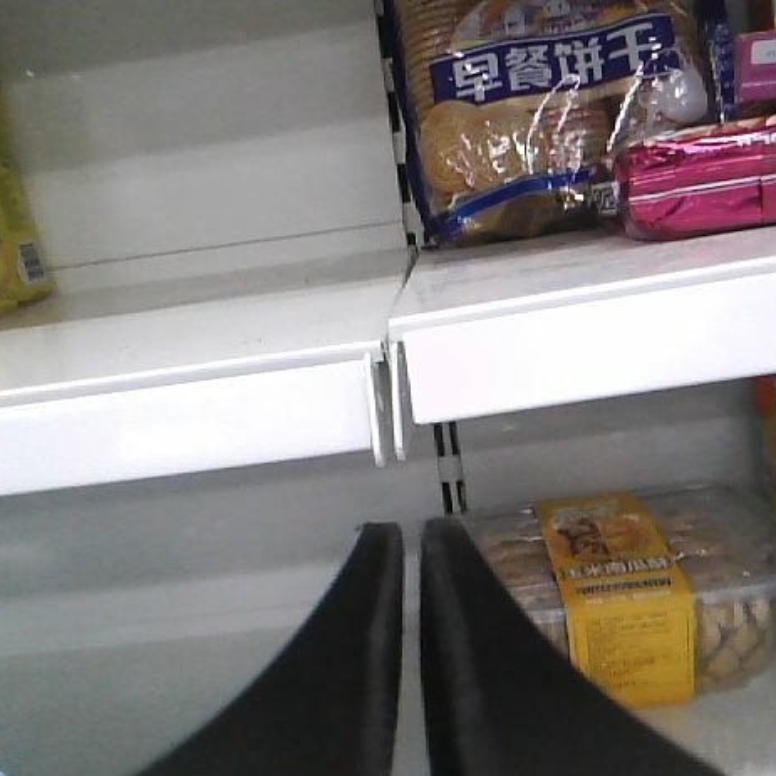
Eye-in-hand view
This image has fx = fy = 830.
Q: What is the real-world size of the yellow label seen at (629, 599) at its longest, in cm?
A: 14.4
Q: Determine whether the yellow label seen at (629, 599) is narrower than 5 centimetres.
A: No.
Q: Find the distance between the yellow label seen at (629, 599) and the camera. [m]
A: 0.479
